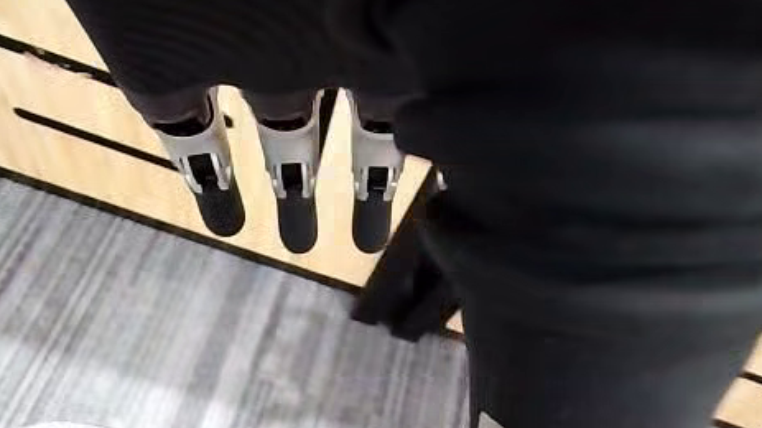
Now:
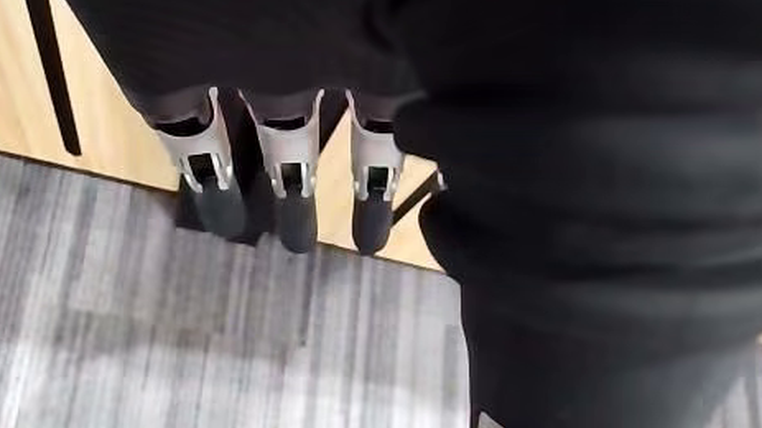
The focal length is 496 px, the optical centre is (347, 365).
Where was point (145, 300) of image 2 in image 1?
[317, 378]
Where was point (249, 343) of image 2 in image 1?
out of view
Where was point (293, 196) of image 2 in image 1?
on the gripper
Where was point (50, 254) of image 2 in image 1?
[248, 331]
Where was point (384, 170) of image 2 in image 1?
on the gripper
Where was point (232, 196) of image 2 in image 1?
on the gripper
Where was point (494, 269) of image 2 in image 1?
on the gripper
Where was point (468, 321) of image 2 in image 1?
on the gripper
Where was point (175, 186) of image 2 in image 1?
[362, 283]
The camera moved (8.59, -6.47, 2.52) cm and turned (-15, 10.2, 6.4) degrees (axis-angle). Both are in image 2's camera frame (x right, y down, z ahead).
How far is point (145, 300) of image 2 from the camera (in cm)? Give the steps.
Same point in image 1: (317, 378)
Lens distortion: small
Without the rotation = (317, 378) rotated by (15, -10.2, -6.4) degrees = (218, 253)
Disparity in x = 218 - 145 = 73 px
Pixels from centre = 218 - 347 = -129 px
Depth = (focal length * move right - pixels from centre * move ahead) / disparity = (496 * 8.59 - (-129) * 2.52) / 73 = (4260.64 - (-325.08)) / 73 = 4585.72 / 73 = 62.8 cm
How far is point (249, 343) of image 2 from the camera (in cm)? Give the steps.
Same point in image 1: out of view, so can't triangulate
Estimated depth ≈ 65.9 cm
